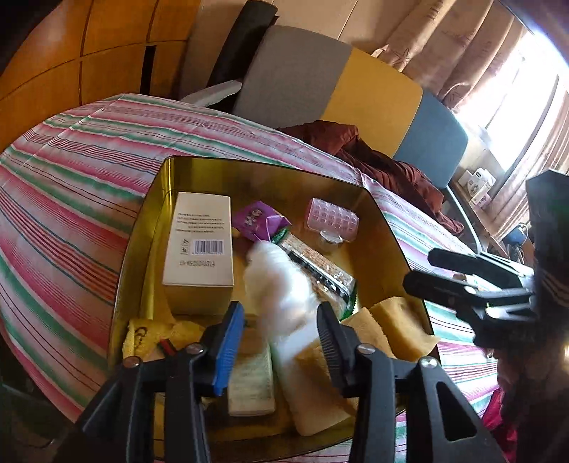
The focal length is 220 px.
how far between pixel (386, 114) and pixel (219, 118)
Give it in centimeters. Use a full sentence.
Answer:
Pixel (386, 114) and pixel (219, 118) are 74.7 cm apart.
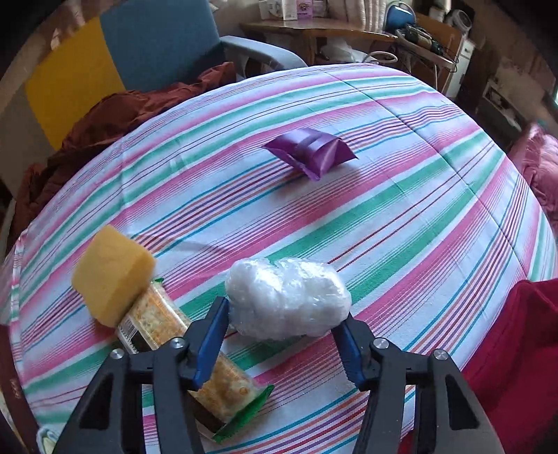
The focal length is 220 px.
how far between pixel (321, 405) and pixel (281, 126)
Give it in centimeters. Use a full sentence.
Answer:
Pixel (321, 405) and pixel (281, 126) are 24.1 cm apart.
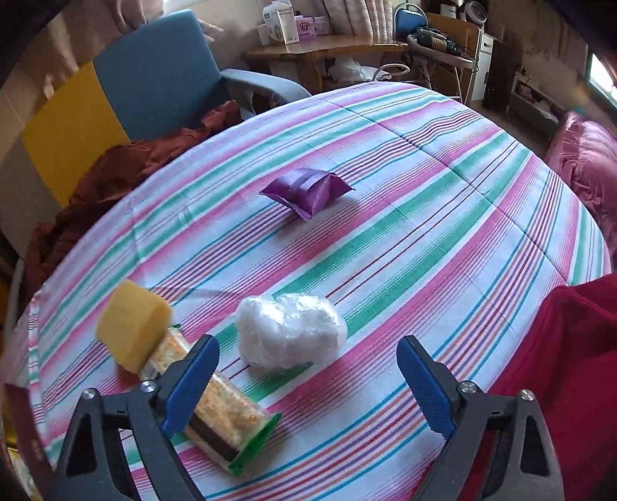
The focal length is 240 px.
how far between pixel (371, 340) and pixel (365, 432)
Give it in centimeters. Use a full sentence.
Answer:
Pixel (371, 340) and pixel (365, 432) are 6.0 cm apart.
